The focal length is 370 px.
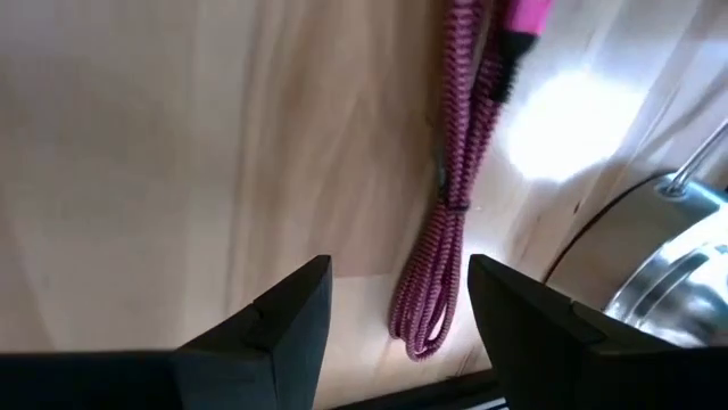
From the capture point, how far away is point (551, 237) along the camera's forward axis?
188 mm

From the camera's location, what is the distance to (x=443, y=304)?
0.515ft

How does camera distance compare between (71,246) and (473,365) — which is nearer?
(71,246)

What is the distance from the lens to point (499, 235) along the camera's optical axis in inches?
6.88

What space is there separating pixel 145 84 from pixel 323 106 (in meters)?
0.044

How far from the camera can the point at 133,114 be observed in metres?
0.087

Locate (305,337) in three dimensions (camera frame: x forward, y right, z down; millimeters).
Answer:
(76, -14, 27)

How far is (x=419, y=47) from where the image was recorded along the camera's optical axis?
0.109 meters

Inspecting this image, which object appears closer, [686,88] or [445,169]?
[445,169]

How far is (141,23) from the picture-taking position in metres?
0.079

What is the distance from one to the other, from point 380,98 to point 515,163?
7.1 centimetres

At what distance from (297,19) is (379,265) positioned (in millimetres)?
96

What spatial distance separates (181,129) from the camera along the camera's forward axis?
9.3 centimetres

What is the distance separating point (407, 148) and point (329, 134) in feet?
0.096

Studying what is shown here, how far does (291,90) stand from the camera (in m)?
0.100

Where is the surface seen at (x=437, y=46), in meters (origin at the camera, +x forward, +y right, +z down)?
(0.111, 0.020, -0.048)

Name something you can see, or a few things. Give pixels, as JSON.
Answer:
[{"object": "magenta cable", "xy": [448, 216]}]

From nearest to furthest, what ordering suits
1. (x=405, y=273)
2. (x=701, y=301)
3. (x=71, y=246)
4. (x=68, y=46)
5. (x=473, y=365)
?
(x=68, y=46) < (x=71, y=246) < (x=405, y=273) < (x=701, y=301) < (x=473, y=365)
